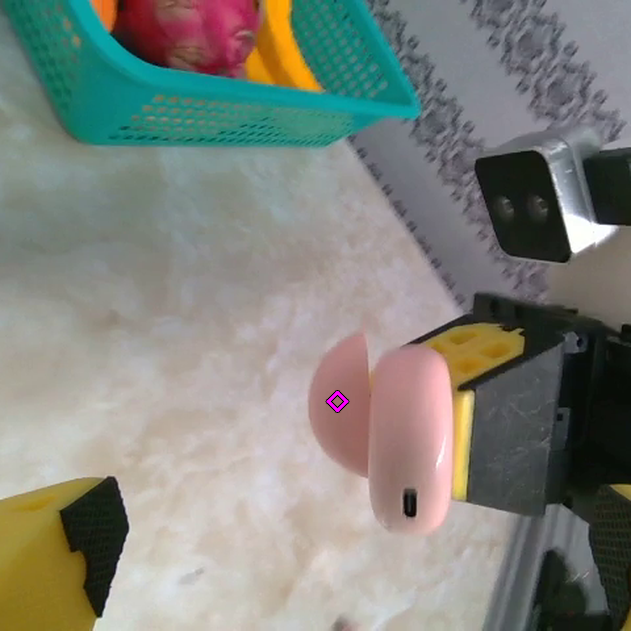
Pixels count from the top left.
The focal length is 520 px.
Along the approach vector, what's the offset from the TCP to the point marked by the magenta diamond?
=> 49 mm
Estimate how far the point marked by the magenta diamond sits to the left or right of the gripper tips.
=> left by 6 mm
